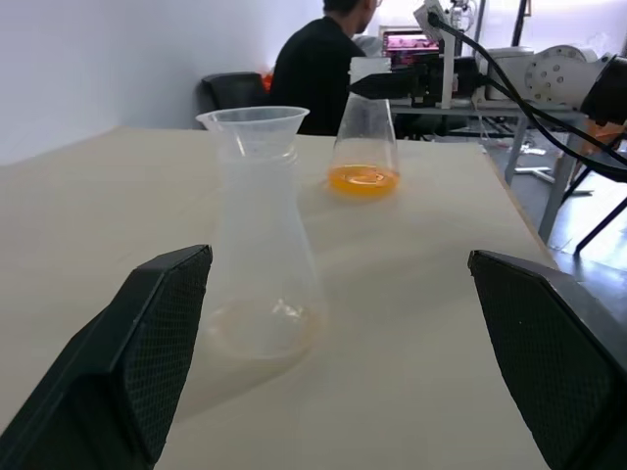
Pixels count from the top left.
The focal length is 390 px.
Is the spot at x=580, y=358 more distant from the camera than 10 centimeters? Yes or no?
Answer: No.
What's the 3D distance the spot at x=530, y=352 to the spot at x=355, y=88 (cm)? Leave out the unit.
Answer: 38.3
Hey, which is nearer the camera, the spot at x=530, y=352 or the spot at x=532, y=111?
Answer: spot at x=530, y=352
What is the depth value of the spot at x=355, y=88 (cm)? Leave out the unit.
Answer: 41.1
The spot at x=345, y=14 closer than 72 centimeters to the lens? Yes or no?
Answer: No.
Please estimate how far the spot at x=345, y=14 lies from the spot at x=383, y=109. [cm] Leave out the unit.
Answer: 83.8
